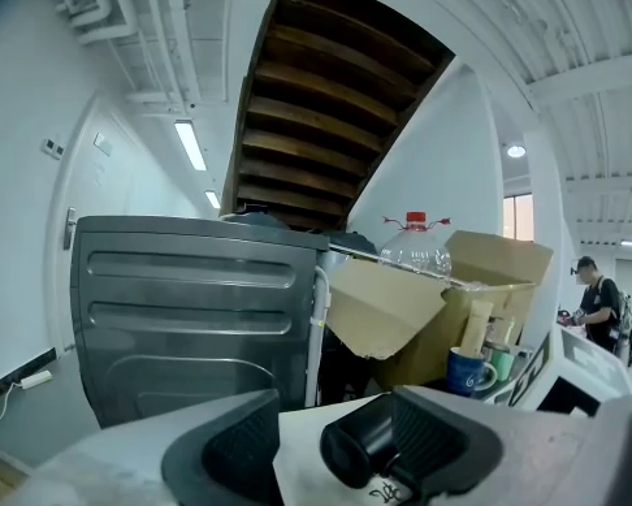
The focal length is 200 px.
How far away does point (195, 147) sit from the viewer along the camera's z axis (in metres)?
2.31

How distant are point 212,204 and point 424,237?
4629 mm

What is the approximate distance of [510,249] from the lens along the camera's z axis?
2.226 ft

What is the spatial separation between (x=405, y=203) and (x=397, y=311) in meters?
1.40

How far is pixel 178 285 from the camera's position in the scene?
1.022ft

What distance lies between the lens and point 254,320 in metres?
0.35

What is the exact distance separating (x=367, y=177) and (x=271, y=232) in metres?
1.75

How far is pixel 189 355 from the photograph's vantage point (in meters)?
0.30

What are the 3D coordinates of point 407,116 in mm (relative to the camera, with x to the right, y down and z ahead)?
(714, -1149, 1398)

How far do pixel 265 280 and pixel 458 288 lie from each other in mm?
410

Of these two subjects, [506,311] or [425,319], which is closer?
[425,319]

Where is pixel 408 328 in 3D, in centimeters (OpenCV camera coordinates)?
(17.1, 13.5, 31.6)

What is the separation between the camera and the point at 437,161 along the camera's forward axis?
1.25 m

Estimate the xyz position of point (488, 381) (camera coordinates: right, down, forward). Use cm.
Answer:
(34.9, 24.6, 25.4)

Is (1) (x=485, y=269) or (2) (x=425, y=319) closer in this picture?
(2) (x=425, y=319)

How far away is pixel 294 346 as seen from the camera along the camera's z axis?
37.2cm

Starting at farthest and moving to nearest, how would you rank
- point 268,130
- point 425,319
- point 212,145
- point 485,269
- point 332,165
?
point 212,145 → point 332,165 → point 268,130 → point 485,269 → point 425,319

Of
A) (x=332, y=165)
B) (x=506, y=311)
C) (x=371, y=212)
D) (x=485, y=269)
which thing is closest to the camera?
(x=506, y=311)

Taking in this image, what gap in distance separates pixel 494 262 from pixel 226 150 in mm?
3370

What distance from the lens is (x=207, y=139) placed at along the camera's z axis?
2500 mm

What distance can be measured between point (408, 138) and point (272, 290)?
187.6 cm

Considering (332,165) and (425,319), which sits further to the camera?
(332,165)

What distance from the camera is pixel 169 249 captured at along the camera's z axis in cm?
31.1
